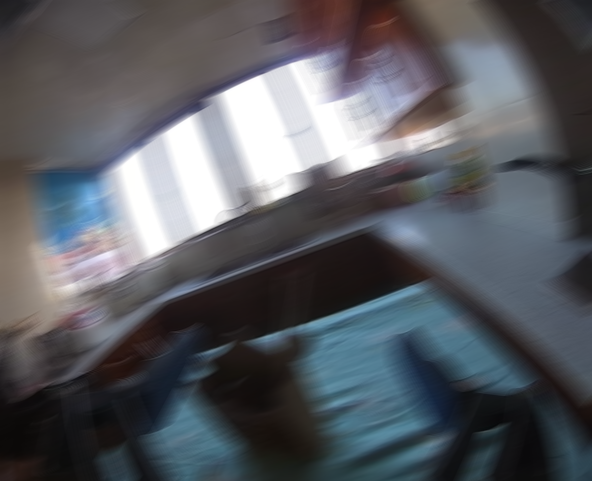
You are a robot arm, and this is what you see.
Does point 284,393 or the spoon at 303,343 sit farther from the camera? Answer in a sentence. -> The spoon at 303,343 is the more distant one.
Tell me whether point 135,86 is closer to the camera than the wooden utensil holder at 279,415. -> no
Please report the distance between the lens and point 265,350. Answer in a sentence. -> I'd estimate 26.9 cm.
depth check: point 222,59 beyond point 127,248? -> no
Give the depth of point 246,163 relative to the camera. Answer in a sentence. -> It's about 192.4 cm away.
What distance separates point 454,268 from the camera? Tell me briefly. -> Close to 45.6 cm.
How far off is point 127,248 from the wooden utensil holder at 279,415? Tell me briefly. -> About 249.6 cm.
